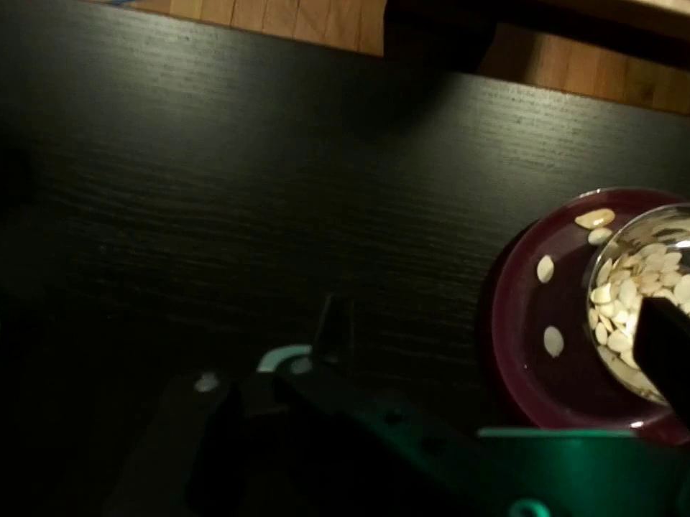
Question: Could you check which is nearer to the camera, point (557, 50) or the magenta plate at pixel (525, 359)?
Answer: The magenta plate at pixel (525, 359)

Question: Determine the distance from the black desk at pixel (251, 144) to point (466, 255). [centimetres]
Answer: 16.9 centimetres

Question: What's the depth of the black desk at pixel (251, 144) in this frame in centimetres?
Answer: 37.6 centimetres

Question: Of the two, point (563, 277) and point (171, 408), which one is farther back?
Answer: Point (563, 277)

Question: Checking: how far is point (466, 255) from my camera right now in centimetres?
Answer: 36.3 centimetres

